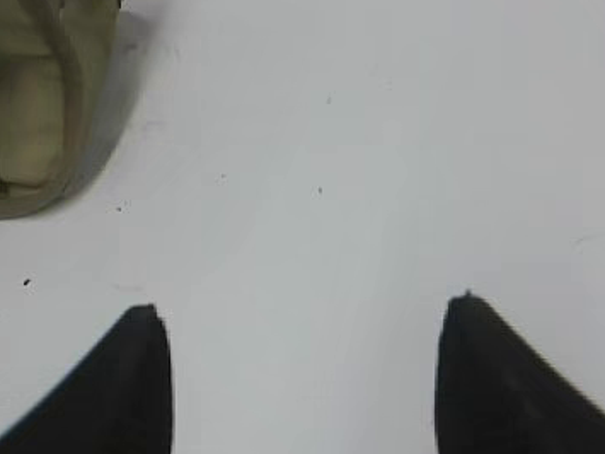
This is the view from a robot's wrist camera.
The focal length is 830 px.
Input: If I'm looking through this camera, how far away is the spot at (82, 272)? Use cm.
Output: Approximately 39 centimeters
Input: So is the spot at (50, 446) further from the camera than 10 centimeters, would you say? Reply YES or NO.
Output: NO
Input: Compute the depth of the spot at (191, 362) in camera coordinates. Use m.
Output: Approximately 0.36 meters
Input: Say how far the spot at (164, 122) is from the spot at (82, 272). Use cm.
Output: Approximately 9 centimeters
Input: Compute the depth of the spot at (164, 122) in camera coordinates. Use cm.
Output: Approximately 44 centimeters
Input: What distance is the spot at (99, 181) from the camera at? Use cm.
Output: Approximately 42 centimeters
